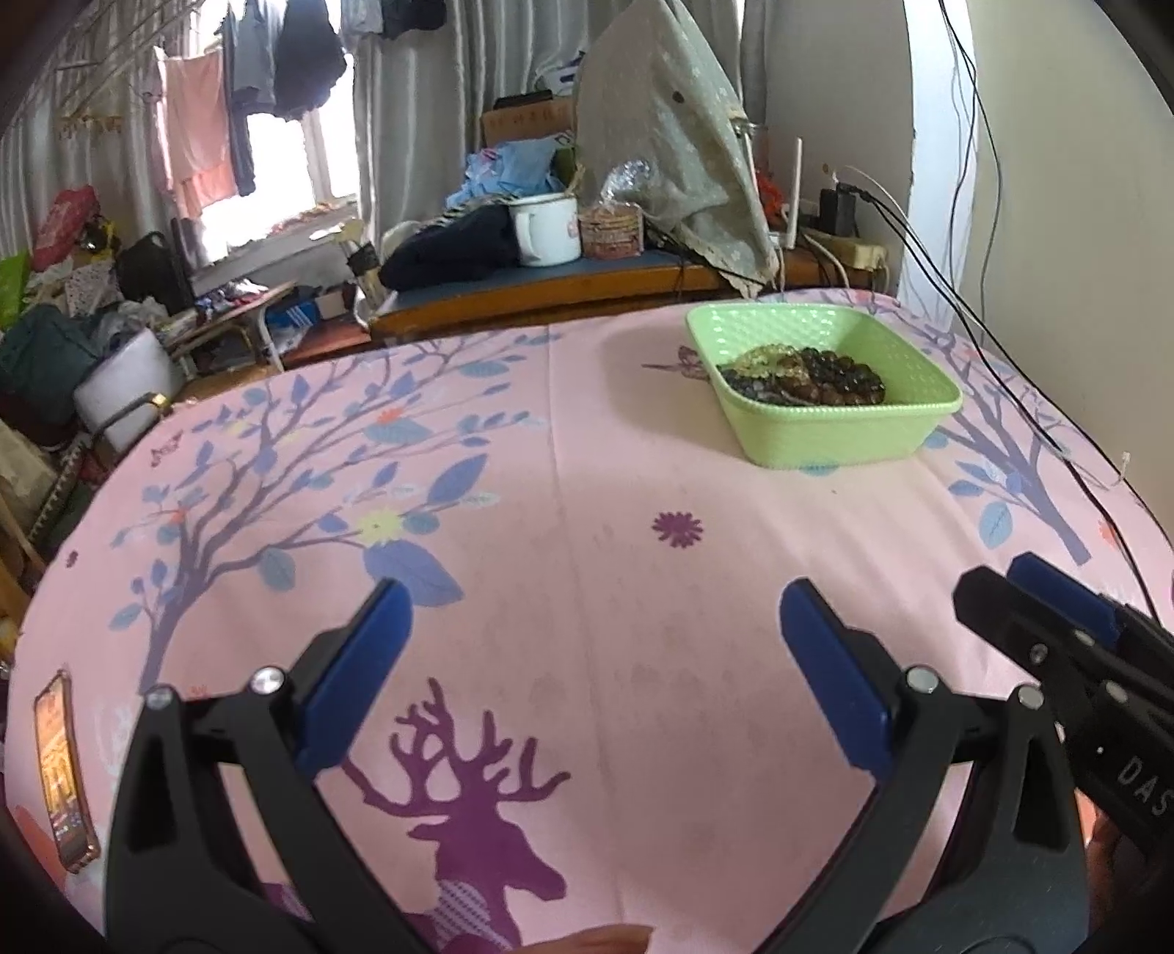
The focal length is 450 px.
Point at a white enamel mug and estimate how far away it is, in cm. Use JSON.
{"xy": [547, 229], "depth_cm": 48.7}
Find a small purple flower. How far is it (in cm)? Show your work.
Pixel: (676, 528)
Edges: (651, 527), (703, 531)
Size in pixels = √((703 - 651)² + (531 - 527)²) = 52 px
True size ≈ 2.7 cm
Distance from the camera = focal length × true size / size in pixels = 450 × 2.7 / 52 = 23.4 cm
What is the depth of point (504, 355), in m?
0.426
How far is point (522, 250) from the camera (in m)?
0.489
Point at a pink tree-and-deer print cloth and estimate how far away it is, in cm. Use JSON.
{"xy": [587, 572], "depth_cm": 21.5}
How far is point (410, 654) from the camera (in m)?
0.183
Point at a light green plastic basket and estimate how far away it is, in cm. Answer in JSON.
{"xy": [828, 433], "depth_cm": 22.8}
